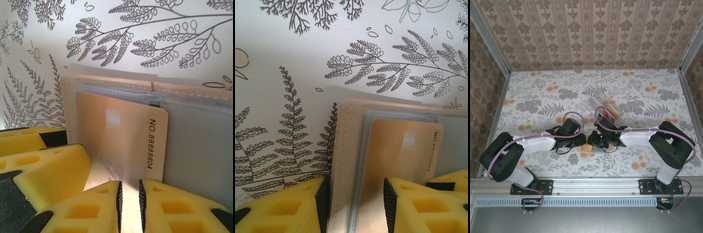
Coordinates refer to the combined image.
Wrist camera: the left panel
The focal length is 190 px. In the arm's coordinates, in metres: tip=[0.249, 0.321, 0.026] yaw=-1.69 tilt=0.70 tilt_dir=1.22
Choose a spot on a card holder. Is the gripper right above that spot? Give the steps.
Card holder: pixel (205, 94)
Where the gripper would land: (136, 184)
Offset right in the image ≈ 0.028 m
Offset up in the image ≈ 0.048 m
Image right, in the arm's axes = (cos(yaw), sin(yaw)) = (cos(-1.69), sin(-1.69)) = (-0.119, -0.993)
Image up, in the arm's axes = (-sin(yaw), cos(yaw)) = (0.993, -0.119)
Move = offset right × image right + offset up × image up = 0.028 × (-0.119, -0.993) + 0.048 × (0.993, -0.119) = (0.044, -0.034) m
Goal = tip + move = (0.249, 0.321) + (0.044, -0.034) = (0.293, 0.287) m
Length of the move = √(0.044² + (-0.034)²) = 0.056 m
Lined up (within 0.02 m)? 0.056 ≥ 0.02, so no
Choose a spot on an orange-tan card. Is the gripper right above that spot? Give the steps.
Orange-tan card: pixel (117, 131)
Where the gripper would land: (136, 184)
Offset right in the image ≈ -0.011 m
Offset up in the image ≈ 0.027 m
Image right, in the arm's axes = (cos(yaw), sin(yaw)) = (cos(-1.69), sin(-1.69)) = (-0.119, -0.993)
Image up, in the arm's axes = (-sin(yaw), cos(yaw)) = (0.993, -0.119)
Move = offset right × image right + offset up × image up = -0.011 × (-0.119, -0.993) + 0.027 × (0.993, -0.119) = (0.028, 0.008) m
Goal = tip + move = (0.249, 0.321) + (0.028, 0.008) = (0.277, 0.329) m
Length of the move = √(0.028² + 0.008²) = 0.029 m
Lined up (within 0.02 m)? 0.029 ≥ 0.02, so no
